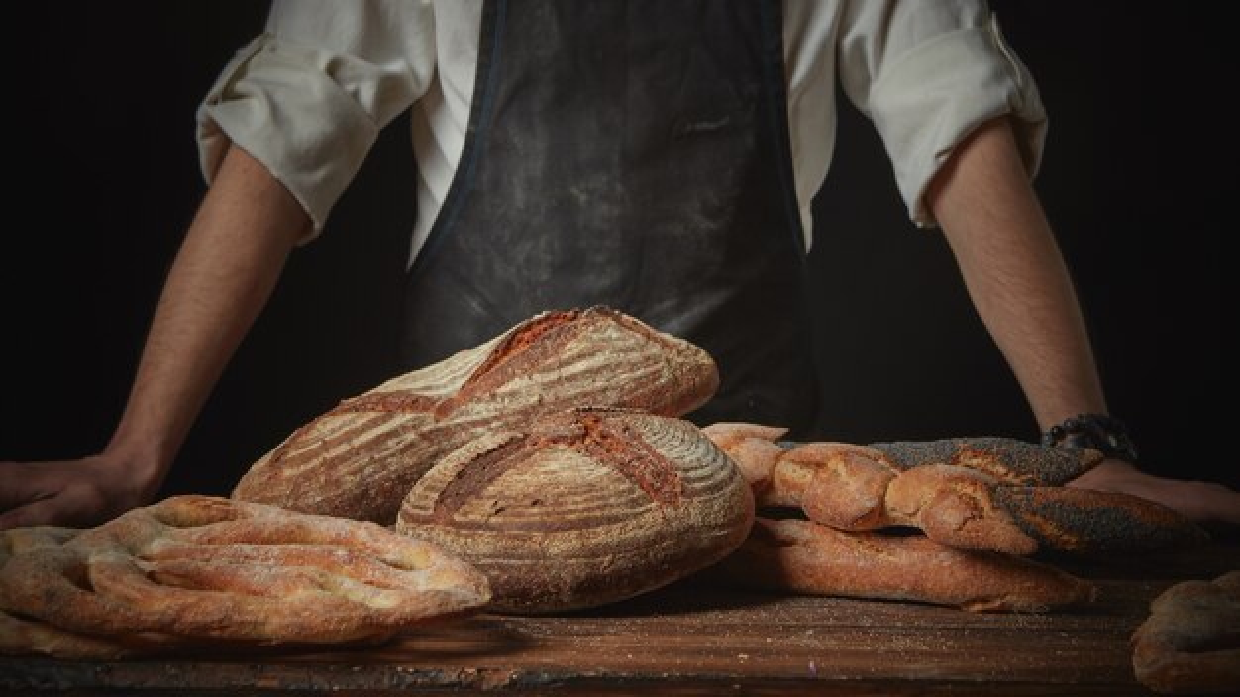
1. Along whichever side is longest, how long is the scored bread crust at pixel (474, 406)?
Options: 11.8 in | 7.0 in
11.8 in
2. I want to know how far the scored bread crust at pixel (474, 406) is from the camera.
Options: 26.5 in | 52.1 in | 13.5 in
52.1 in
